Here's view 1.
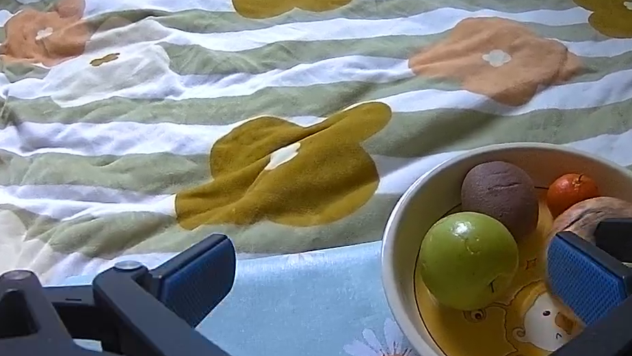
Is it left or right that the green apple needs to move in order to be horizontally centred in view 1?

left

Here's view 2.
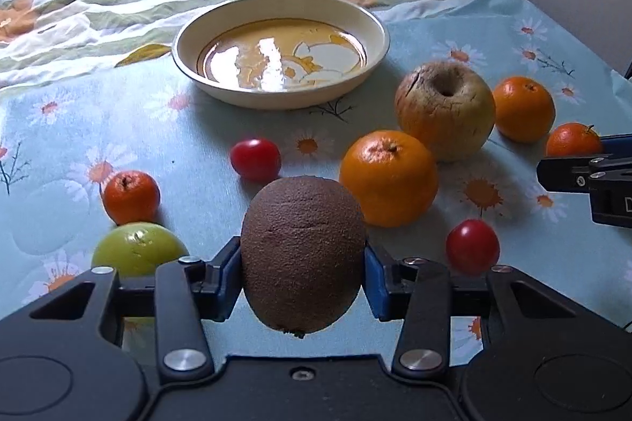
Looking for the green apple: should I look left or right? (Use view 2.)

left

